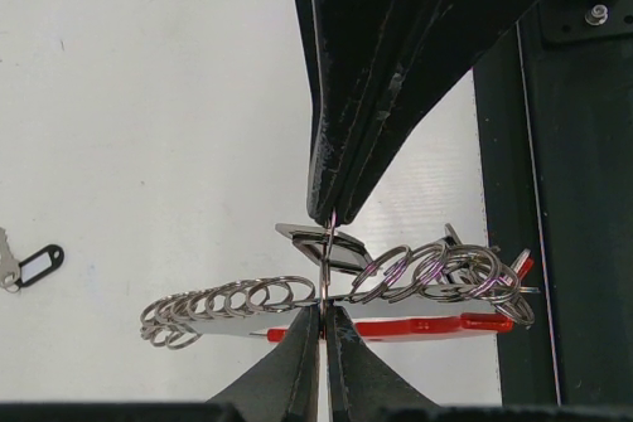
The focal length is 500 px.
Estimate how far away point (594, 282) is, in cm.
31.5
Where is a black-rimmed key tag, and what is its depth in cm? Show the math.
Position in the image: (49, 258)
Edges: (21, 276), (63, 251)
Size in the image = sqrt((63 - 21)^2 + (276 - 251)^2) = 49 px
Real size: about 4.1 cm
Distance from the camera = focal length * real size / size in the image = 500 * 4.1 / 49 = 41.8 cm
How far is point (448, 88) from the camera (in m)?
0.094
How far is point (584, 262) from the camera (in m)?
0.318
